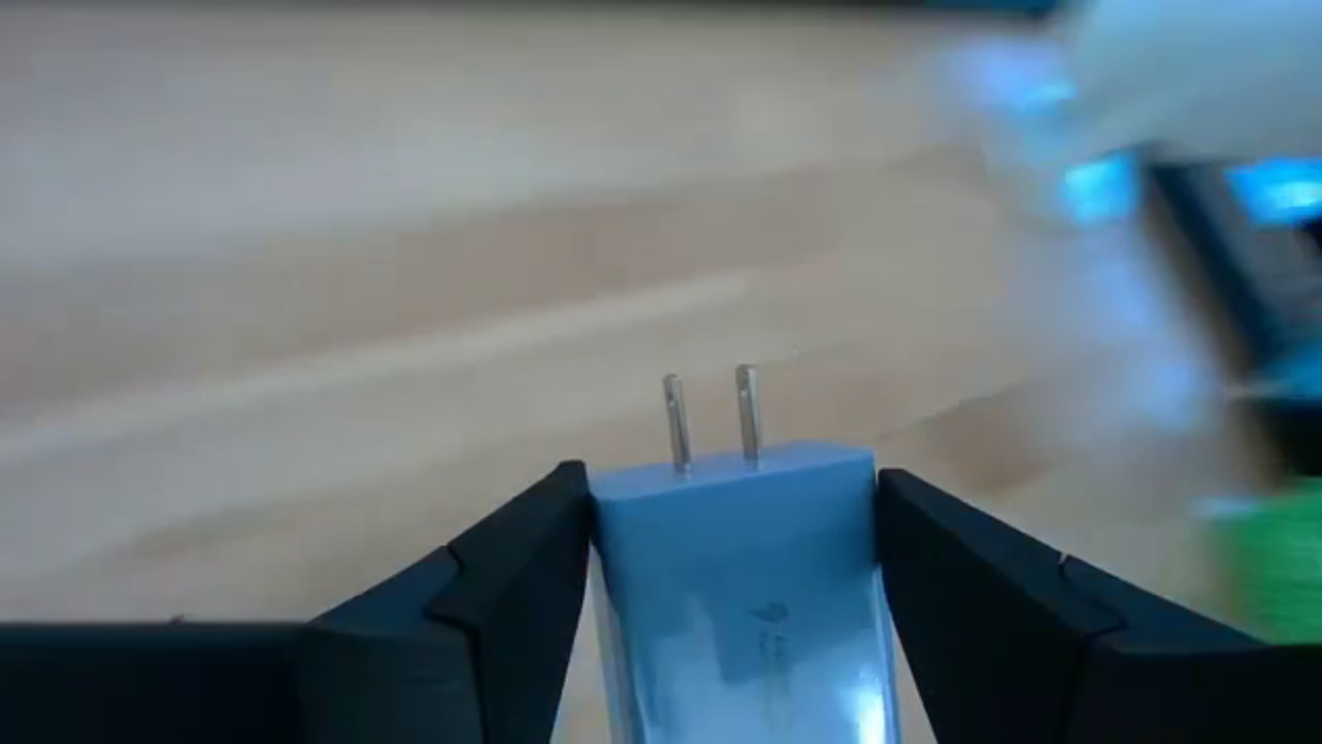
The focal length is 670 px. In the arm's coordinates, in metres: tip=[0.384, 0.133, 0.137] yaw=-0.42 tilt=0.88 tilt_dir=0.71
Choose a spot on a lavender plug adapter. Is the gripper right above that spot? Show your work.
Lavender plug adapter: pixel (736, 569)
Where the gripper would land: (729, 495)
Error right in the image: about -0.004 m
Error up in the image: about -0.013 m
Image right, in the arm's axes = (cos(yaw), sin(yaw)) = (cos(-0.42), sin(-0.42)) = (0.913, -0.408)
Image up, in the arm's axes = (-sin(yaw), cos(yaw)) = (0.408, 0.913)
Move = error right * image right + error up * image up = -0.004 * (0.913, -0.408) + (-0.013) * (0.408, 0.913) = (-0.009, -0.010) m
Goal = tip + move = (0.384, 0.133) + (-0.009, -0.010) = (0.375, 0.123) m
Length of the move = sqrt((-0.009)^2 + (-0.010)^2) = 0.013 m
Lined up (within 0.02 m)? 0.013 < 0.02, so yes
